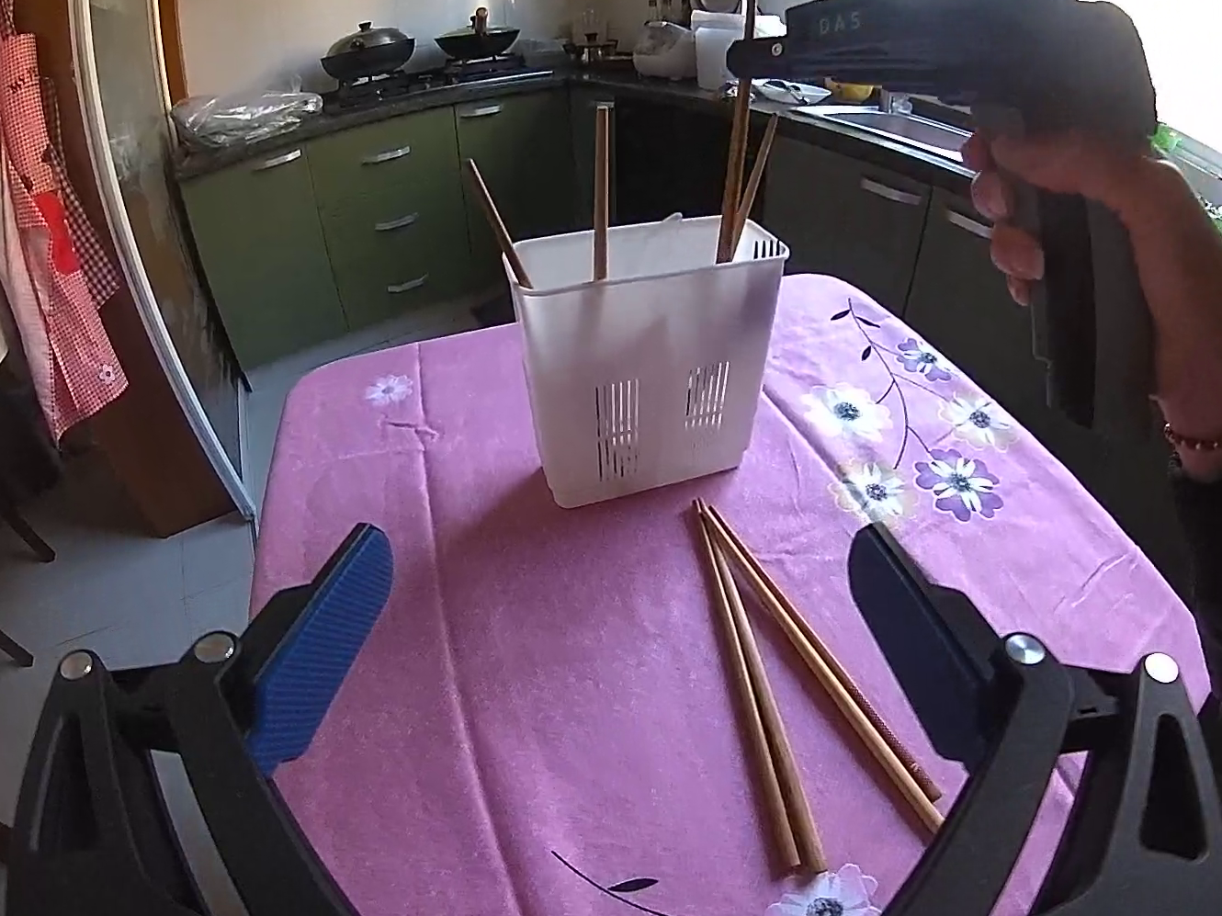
Input: How wide should I open the fingers to get around the white utensil holder near <642, 364>? Tell me briefly.
Output: I'd estimate 136 mm.
Input: Depth to the white utensil holder near <642, 364>, please. Tell me briefly.
Output: I'd say 294 mm.
Input: Range to the bamboo chopstick near <514, 260>? Tell me briefly.
Output: 263 mm, roughly.
